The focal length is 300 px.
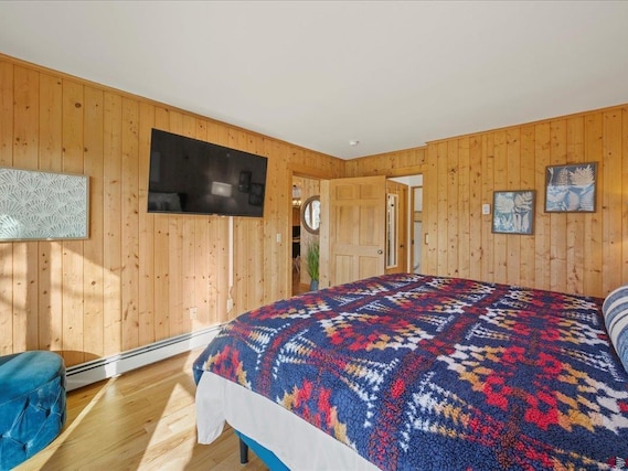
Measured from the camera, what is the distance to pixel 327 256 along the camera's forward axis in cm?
461

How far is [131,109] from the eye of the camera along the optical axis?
262cm

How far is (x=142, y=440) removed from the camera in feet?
5.82

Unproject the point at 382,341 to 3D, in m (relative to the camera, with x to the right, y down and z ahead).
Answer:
(0.27, 0.41, 1.15)

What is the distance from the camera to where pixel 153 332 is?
2.79 meters

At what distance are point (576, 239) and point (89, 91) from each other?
4.51 m

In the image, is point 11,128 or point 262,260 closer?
point 11,128

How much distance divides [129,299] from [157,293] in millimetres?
228

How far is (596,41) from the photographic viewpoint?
1726 millimetres

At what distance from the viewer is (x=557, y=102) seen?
2.56 meters

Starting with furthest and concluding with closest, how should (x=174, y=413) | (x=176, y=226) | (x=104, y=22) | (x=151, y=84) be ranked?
(x=176, y=226) > (x=151, y=84) > (x=174, y=413) > (x=104, y=22)

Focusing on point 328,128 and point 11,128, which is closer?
point 11,128

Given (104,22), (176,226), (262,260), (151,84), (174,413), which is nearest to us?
(104,22)

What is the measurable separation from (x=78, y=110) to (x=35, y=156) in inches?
18.4

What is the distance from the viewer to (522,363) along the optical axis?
0.96m

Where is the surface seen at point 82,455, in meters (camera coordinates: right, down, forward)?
(-1.27, 1.21, 1.67)

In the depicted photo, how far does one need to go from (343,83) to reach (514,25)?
112 centimetres

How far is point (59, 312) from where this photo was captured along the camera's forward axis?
2284 mm

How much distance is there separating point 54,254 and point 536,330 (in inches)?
121

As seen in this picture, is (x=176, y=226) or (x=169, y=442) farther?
(x=176, y=226)

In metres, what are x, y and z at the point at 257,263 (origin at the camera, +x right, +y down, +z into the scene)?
(-0.69, 0.34, 3.67)

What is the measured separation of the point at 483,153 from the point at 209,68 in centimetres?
300

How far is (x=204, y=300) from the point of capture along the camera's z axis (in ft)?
10.4
